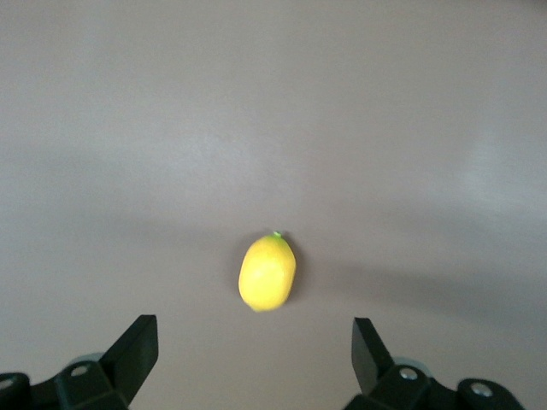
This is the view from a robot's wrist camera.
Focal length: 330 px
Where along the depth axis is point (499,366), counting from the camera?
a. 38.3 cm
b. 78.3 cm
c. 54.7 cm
a.
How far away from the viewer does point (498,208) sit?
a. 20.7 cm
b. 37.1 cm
b.
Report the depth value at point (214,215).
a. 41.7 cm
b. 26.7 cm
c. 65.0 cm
a.
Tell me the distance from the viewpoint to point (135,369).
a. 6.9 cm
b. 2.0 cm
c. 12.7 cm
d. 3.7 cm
c.
